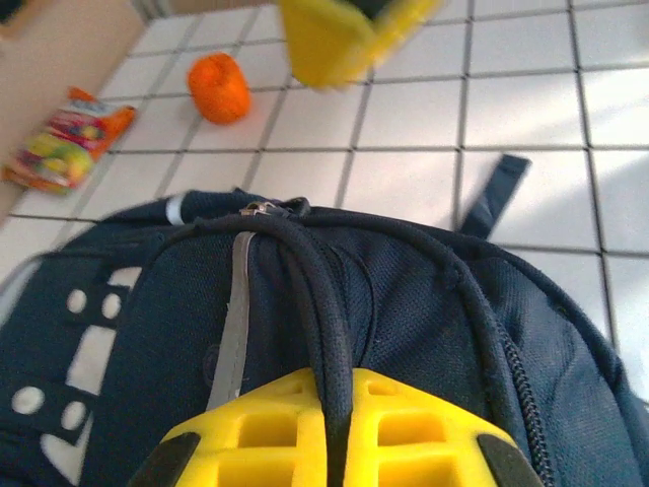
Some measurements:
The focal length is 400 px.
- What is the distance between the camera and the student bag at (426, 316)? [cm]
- The camera is 10.3 cm from the student bag at (426, 316).
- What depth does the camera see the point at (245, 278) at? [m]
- Its depth is about 0.114 m.
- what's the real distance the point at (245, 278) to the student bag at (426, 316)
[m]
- It comes to 0.050 m.
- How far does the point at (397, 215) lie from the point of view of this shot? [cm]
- The camera is 33.7 cm from the point at (397, 215).
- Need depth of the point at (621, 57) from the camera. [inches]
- Roughly 14.5 in.
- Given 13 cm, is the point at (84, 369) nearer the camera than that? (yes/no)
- no
